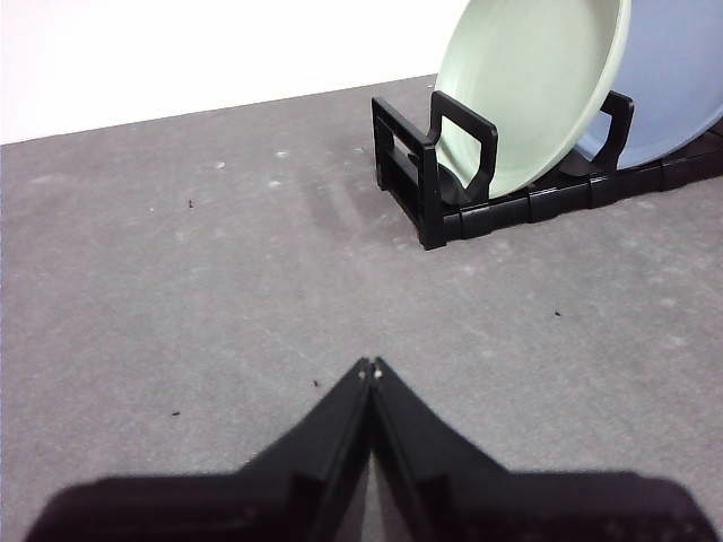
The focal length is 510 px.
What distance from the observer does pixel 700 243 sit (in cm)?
34.4

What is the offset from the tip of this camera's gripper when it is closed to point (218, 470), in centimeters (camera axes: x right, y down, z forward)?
(-6.9, 6.3, 10.1)

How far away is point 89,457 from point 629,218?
0.37 m

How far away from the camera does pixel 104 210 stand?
459 mm

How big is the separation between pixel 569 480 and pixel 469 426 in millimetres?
193

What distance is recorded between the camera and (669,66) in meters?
0.38

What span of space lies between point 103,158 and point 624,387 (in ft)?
1.80

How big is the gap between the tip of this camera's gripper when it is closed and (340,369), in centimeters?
14.9

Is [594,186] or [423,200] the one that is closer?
[423,200]

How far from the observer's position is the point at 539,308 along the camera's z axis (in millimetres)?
303

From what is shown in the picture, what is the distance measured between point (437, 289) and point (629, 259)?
0.13 meters

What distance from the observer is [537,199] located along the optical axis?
14.82 inches

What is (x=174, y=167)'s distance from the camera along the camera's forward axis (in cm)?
53.0

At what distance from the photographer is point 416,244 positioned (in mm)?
374

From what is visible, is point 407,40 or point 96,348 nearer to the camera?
point 96,348

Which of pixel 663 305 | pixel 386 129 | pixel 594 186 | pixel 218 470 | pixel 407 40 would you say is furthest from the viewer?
pixel 407 40

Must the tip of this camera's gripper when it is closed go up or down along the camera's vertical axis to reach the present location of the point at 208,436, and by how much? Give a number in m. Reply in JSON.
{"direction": "down", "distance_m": 0.053}

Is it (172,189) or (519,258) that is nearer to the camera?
(519,258)

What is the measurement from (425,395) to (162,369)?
14.8cm

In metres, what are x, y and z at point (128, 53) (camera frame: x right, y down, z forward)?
(-0.292, -0.264, 0.623)

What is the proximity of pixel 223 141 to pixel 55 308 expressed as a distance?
0.29 metres

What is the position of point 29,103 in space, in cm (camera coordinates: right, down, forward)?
(-40.8, -20.3, 61.7)

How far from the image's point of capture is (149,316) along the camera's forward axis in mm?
328

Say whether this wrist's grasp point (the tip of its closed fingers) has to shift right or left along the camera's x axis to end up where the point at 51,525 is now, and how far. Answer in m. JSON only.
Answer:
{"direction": "left", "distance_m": 0.032}

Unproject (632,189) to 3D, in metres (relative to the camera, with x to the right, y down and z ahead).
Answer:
(0.202, -0.064, 0.398)

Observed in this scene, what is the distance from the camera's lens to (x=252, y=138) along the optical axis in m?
0.58

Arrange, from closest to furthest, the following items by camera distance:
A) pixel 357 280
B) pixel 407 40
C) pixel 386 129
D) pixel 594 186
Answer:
1. pixel 357 280
2. pixel 594 186
3. pixel 386 129
4. pixel 407 40
